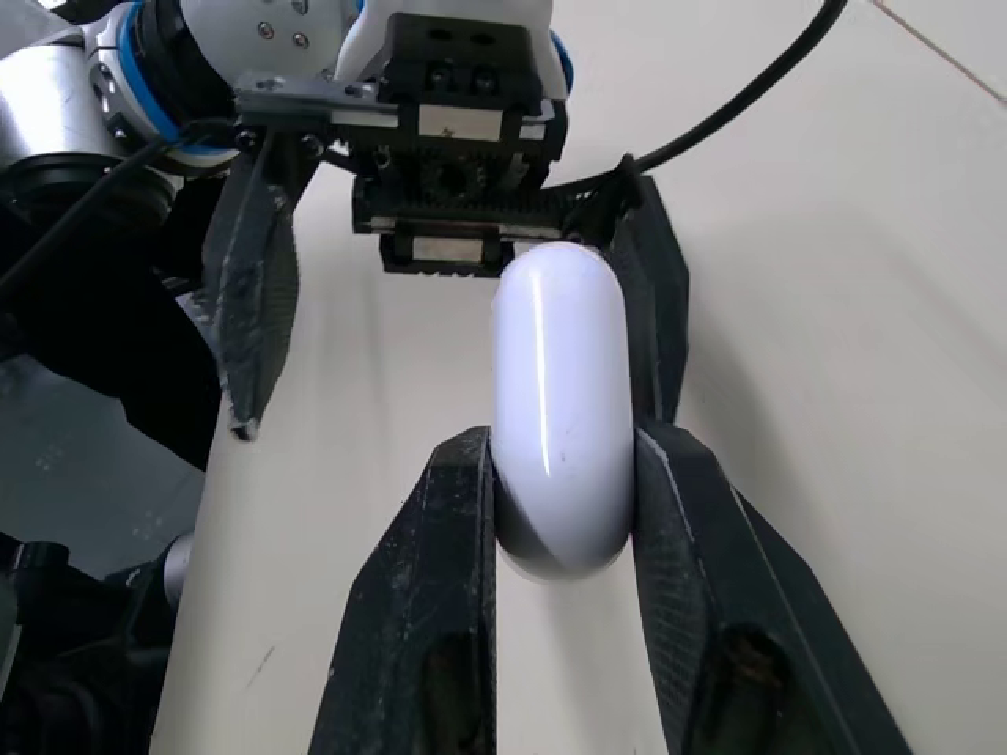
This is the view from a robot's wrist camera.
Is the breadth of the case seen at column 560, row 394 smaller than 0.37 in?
No.
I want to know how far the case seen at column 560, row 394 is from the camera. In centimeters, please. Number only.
8.4
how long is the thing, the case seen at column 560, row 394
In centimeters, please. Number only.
5.0
